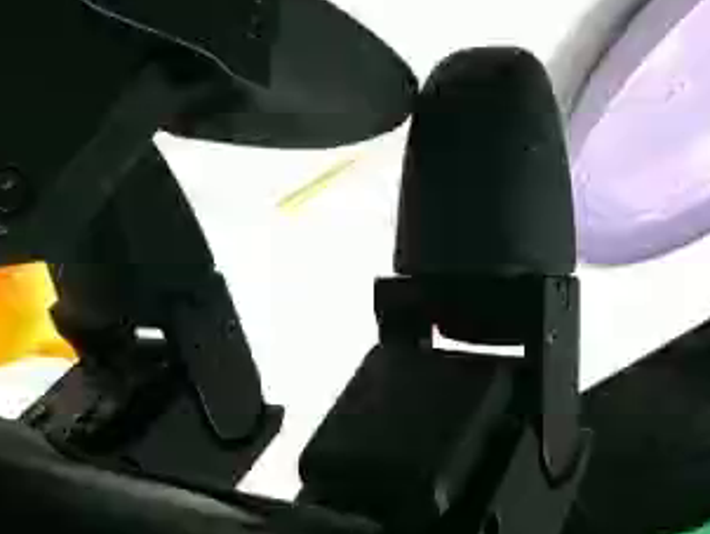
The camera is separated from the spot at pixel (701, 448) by 0.957 meters.
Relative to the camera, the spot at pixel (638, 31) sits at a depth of 0.300 meters.
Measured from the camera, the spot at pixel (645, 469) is 0.943 meters away.
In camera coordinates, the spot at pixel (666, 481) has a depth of 0.935 meters.
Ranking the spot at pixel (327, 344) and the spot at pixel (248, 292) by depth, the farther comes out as the spot at pixel (327, 344).
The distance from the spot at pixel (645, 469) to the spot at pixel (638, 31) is 0.738 meters.
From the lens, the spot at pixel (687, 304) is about 0.597 meters away.
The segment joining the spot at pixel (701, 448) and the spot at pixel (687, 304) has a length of 0.428 meters.
